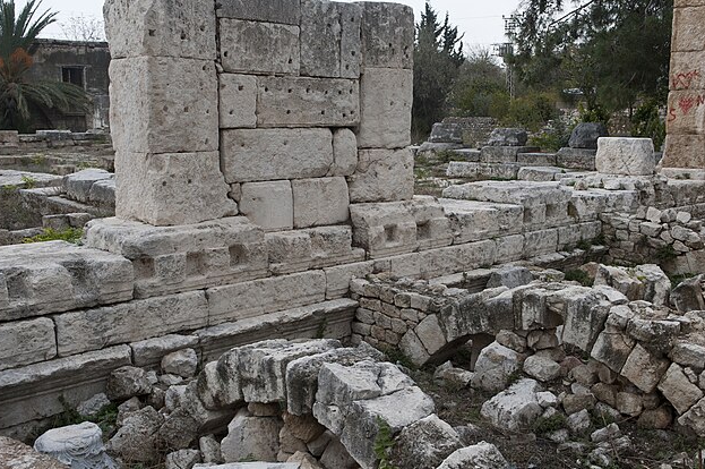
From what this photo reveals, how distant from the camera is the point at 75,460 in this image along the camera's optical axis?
460 centimetres

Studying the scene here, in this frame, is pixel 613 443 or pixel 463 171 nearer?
pixel 613 443

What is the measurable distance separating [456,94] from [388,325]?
25472 millimetres

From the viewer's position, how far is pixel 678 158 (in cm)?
1298

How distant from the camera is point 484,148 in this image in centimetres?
1918

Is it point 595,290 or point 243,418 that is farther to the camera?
point 595,290

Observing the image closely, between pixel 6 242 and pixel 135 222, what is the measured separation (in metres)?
2.86

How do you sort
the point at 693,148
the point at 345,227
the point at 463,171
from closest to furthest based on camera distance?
1. the point at 345,227
2. the point at 693,148
3. the point at 463,171

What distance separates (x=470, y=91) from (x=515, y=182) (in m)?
20.2

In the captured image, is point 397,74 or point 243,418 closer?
point 243,418

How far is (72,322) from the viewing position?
550 cm

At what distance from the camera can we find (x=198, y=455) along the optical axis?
480 centimetres

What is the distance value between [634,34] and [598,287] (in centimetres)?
1433

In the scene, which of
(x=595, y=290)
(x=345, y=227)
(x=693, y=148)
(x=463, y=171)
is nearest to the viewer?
(x=595, y=290)

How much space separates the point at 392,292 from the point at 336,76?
2058 millimetres

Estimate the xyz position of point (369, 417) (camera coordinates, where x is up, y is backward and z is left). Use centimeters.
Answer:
(-95, -399, -9)

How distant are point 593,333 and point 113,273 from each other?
3495mm

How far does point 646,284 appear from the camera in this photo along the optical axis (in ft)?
24.2

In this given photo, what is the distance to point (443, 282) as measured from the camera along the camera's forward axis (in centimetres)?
772

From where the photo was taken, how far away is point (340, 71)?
7162 millimetres

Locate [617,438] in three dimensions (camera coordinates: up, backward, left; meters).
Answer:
(-1.32, -4.94, -1.72)

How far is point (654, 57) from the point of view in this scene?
1861 centimetres

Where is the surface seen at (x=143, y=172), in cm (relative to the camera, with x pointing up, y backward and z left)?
(49, -622, 166)
